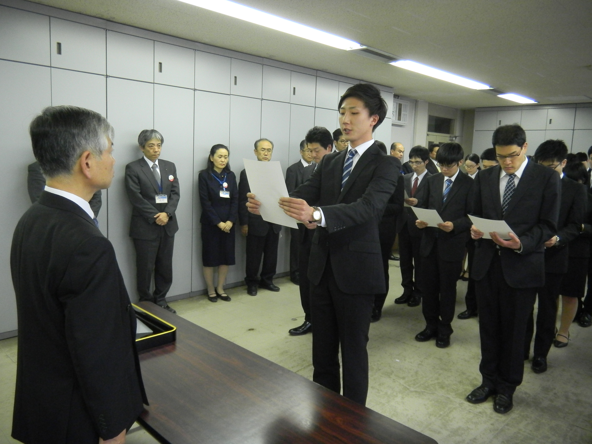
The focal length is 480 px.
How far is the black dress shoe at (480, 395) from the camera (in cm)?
310.6
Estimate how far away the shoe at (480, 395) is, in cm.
310.6
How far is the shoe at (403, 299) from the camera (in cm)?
513.4
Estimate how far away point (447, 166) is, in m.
3.880
